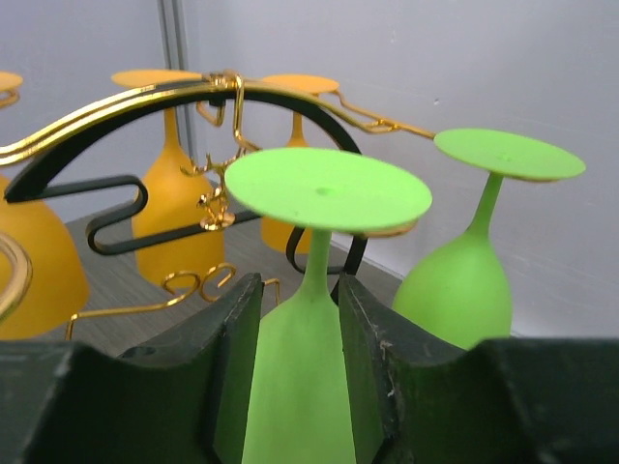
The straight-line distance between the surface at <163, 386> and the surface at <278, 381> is 12cm.
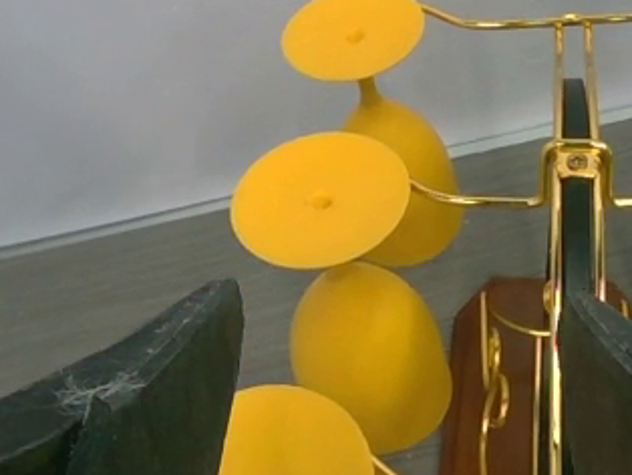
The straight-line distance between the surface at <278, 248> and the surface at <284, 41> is 15cm.
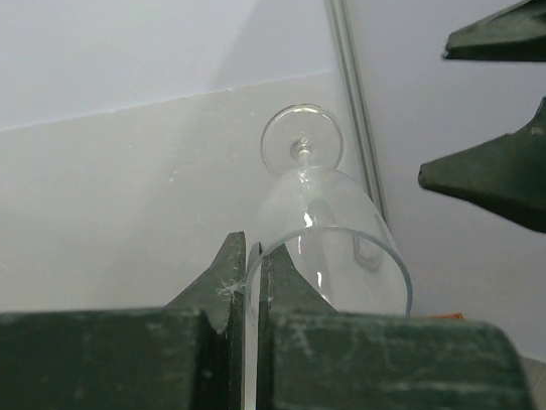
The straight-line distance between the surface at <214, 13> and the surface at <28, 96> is 33cm.
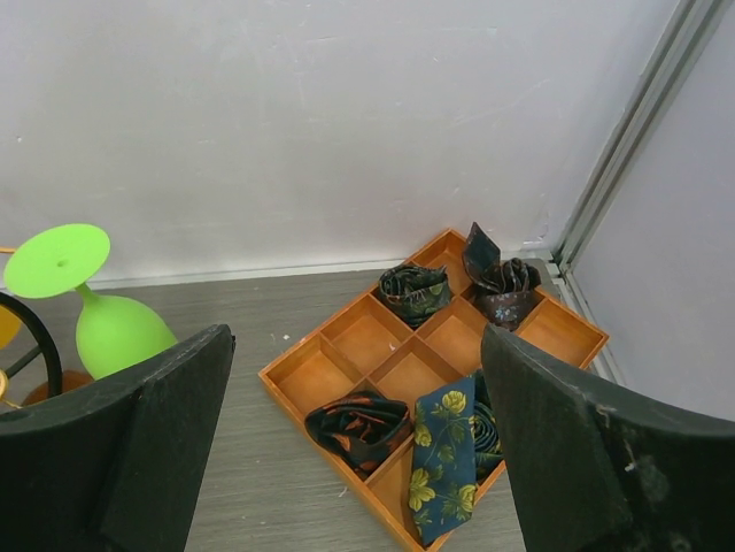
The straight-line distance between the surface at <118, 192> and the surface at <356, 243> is 32cm.
